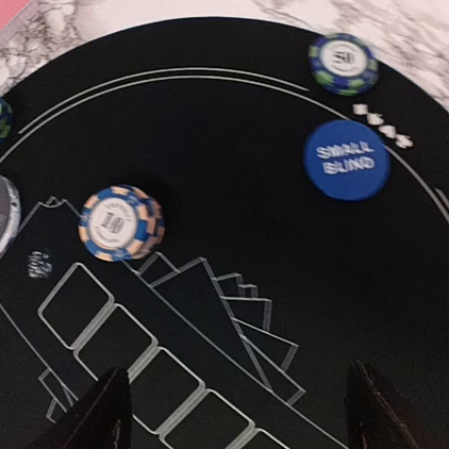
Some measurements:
jaw tips to the pink card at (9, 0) forward along the approach axis: 247 millimetres
left/right shift for the blue small-blind disc: right: 62 millimetres
forward gap from the fingertips along the gripper's pointing direction to the blue small-blind disc: 131 millimetres
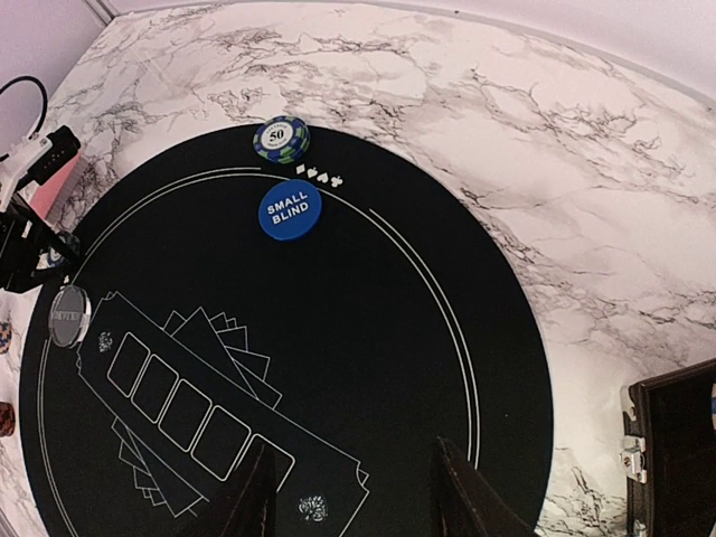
jaw tips to the blue small-blind disc at (289, 209) forward along the approach axis: 204 millimetres
left/right shift for the blue small-blind disc at (289, 209): left: 43 millimetres
